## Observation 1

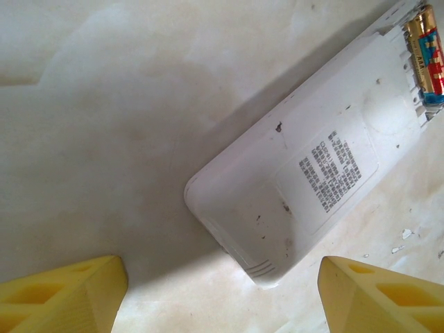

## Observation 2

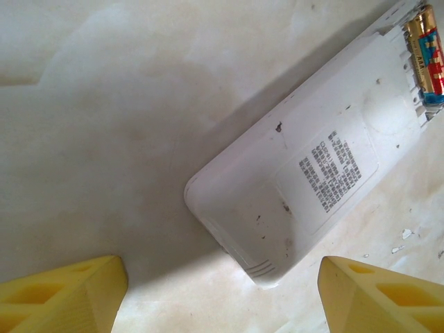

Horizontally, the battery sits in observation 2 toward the right.
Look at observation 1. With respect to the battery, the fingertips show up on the left side of the frame.
